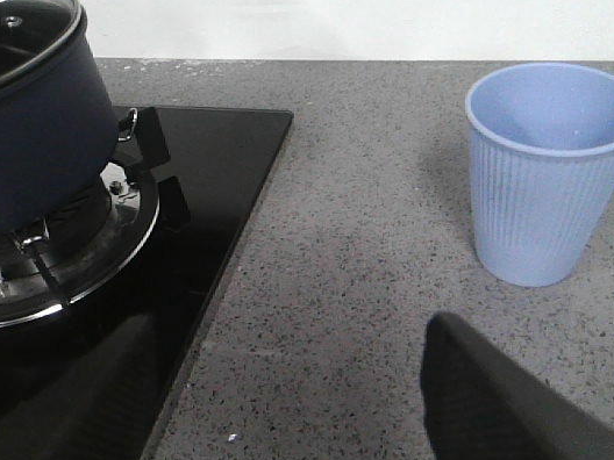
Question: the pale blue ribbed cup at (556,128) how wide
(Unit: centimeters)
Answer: 7.5

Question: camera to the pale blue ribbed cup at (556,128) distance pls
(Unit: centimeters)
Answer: 31.9

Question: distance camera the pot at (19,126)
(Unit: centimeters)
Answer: 29.0

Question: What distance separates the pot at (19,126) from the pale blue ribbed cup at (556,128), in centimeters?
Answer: 28.5

